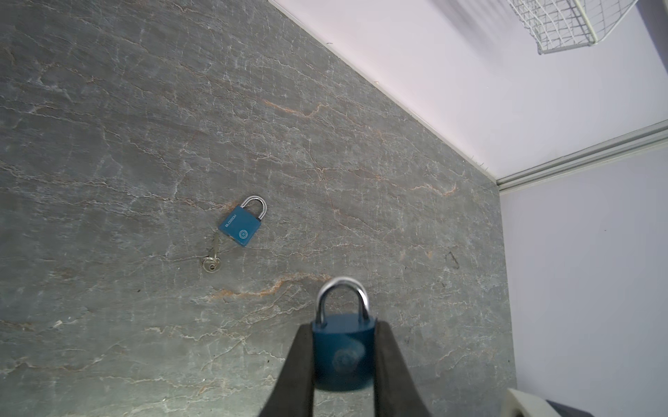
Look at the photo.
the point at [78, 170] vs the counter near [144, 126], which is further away counter near [144, 126]
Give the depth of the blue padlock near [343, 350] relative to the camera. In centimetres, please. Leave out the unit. 8.2
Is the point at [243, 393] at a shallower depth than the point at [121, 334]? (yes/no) no
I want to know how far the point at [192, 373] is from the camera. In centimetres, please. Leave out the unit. 24.2
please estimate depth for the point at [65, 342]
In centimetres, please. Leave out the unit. 20.4
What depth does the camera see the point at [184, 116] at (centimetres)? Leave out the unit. 30.2
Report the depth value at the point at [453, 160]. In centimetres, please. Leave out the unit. 62.6
